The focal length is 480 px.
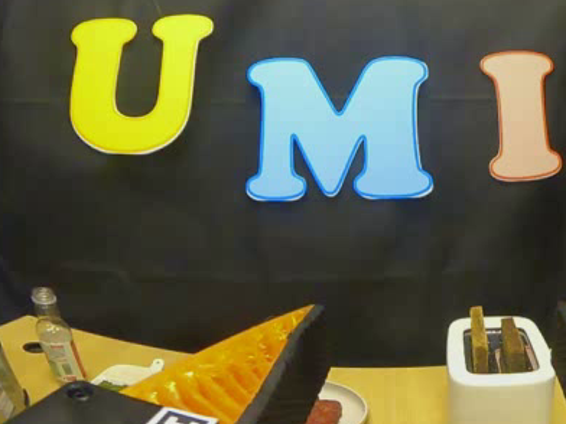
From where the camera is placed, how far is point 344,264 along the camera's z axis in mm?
937

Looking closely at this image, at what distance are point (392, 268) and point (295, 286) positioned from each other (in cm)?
20.1

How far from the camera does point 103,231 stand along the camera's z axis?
0.968 meters

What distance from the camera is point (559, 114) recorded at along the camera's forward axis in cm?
86.0

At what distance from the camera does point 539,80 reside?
33.63 inches

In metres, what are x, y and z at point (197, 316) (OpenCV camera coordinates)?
(-0.196, 0.256, 0.972)

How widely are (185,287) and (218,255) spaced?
0.112 m

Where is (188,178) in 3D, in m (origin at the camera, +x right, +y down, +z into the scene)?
(-0.197, -0.070, 0.949)

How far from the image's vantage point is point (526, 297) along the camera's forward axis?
90.5cm

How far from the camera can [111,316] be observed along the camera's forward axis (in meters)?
0.986

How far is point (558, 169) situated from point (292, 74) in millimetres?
617

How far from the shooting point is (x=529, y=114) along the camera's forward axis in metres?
0.863

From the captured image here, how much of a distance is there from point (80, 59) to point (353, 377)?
0.910 metres

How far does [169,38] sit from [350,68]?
402 mm

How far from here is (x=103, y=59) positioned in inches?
36.74

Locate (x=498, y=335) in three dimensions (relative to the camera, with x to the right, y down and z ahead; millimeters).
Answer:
(259, 193, 538)

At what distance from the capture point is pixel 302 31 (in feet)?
2.994

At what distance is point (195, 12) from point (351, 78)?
0.390 m
